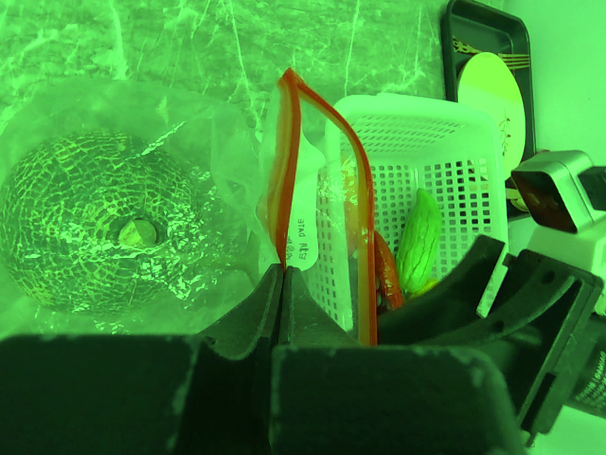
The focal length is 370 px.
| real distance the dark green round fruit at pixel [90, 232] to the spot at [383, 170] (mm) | 334 |
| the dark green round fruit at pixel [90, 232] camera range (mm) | 279 |
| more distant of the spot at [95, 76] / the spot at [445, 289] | spot at [95, 76] |
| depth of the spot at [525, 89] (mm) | 656 |
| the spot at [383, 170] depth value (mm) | 468 |
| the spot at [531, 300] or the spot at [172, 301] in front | spot at [531, 300] |
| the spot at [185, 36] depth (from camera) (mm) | 332 |
